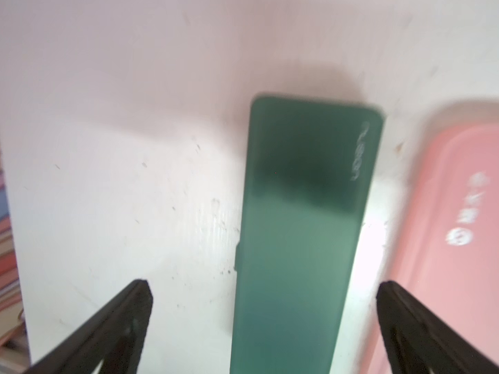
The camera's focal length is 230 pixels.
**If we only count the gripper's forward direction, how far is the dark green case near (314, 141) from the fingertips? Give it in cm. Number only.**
4.8

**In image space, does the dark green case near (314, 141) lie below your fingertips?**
no

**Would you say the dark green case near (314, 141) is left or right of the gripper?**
right

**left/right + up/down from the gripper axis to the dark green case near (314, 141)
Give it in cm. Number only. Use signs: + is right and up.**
(2.5, 4.4)

